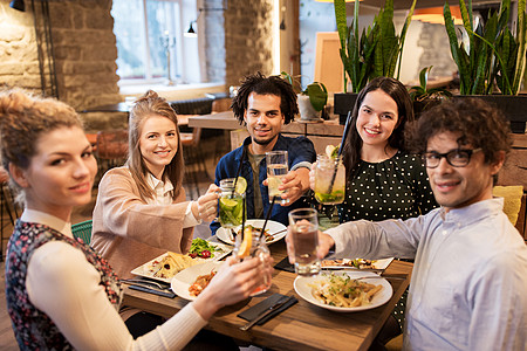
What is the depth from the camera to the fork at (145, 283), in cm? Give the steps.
Edges: (120, 280), (169, 288)
Real span across the line of sight ≈ 16.6 cm
Span in pixels = √((169 − 120)² + (288 − 280)²) = 50 px
Focal length ≈ 480 px
Depth = focal length × real span ÷ span in pixels = 480 × 16.6 ÷ 50 = 159.4 cm
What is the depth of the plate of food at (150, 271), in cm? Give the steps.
Edges: (136, 276), (217, 239)
Real span across the line of sight ≈ 32.2 cm
Span in pixels = √((217 − 136)² + (276 − 239)²) = 89 px
Depth = focal length × real span ÷ span in pixels = 480 × 32.2 ÷ 89 = 173.7 cm
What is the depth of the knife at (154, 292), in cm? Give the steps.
Edges: (129, 286), (175, 296)
Real span across the line of sight ≈ 15.4 cm
Span in pixels = √((175 − 129)² + (296 − 286)²) = 47 px
Depth = focal length × real span ÷ span in pixels = 480 × 15.4 ÷ 47 = 157.3 cm
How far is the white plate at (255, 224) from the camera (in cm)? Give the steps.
Edges: (215, 232), (286, 231)
Real span across the line of sight ≈ 30.3 cm
Span in pixels = √((286 − 215)² + (232 − 231)²) = 71 px
Depth = focal length × real span ÷ span in pixels = 480 × 30.3 ÷ 71 = 204.8 cm
